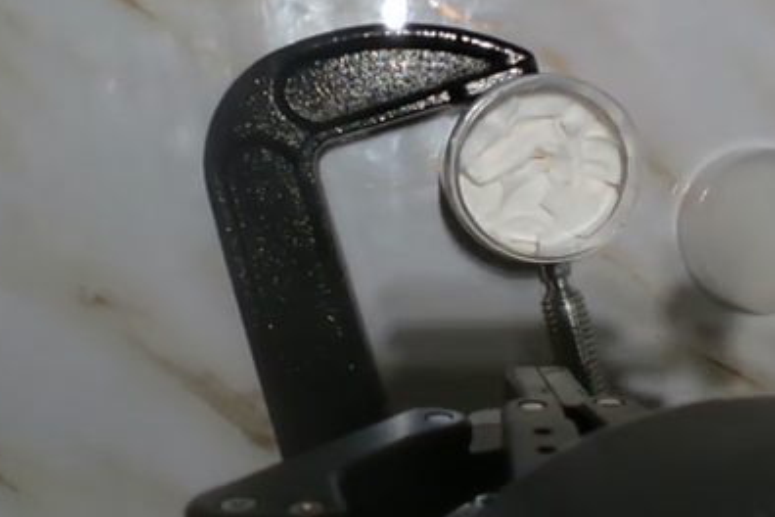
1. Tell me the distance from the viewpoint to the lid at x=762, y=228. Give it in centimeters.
36.2
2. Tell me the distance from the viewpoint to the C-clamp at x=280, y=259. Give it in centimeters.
35.3
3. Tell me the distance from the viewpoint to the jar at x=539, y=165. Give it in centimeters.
30.8
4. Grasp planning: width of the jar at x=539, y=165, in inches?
2.6
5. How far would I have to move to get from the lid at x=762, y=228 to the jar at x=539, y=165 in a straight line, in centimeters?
11.6
